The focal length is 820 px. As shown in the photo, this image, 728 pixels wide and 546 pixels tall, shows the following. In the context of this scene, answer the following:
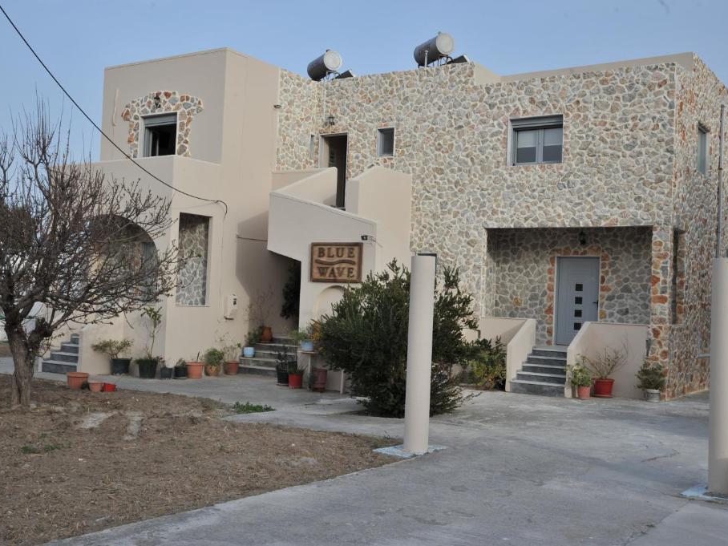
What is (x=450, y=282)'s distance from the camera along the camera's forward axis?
494 inches

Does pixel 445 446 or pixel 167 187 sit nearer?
pixel 445 446

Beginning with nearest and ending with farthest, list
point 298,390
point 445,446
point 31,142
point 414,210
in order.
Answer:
point 445,446, point 31,142, point 298,390, point 414,210

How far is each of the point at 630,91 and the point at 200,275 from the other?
10.2 m

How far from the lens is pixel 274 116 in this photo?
20.3 meters

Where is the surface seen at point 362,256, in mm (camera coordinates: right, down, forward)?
(-25, -326, 16751)

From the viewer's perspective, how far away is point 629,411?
1430cm

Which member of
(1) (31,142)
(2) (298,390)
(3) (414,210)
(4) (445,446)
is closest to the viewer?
(4) (445,446)

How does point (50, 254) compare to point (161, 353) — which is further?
point (161, 353)

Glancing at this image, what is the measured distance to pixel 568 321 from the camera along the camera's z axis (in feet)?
60.6

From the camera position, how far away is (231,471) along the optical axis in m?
8.07

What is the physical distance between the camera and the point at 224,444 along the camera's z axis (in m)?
9.49

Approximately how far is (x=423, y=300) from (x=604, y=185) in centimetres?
916

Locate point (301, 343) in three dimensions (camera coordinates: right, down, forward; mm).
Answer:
(-1287, 1461, 17030)

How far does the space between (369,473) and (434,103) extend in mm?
12654

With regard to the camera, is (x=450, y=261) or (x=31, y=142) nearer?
(x=31, y=142)

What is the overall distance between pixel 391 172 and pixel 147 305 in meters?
6.19

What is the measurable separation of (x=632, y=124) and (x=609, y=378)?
16.8 feet

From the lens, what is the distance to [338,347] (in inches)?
497

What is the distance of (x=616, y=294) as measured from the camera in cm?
1791

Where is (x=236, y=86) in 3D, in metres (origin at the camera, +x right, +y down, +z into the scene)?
(-2.97, -4.37, 19.19)

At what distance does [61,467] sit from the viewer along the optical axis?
316 inches

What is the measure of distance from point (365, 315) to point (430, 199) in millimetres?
7322
